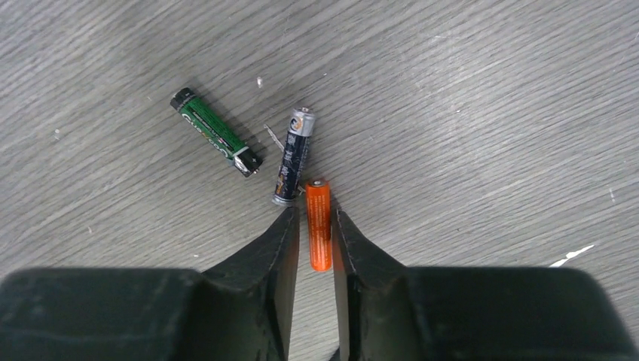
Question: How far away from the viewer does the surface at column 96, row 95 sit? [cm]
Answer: 13.6

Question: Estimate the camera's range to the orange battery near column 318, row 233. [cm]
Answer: 14.8

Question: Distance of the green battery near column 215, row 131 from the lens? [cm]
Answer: 13.0

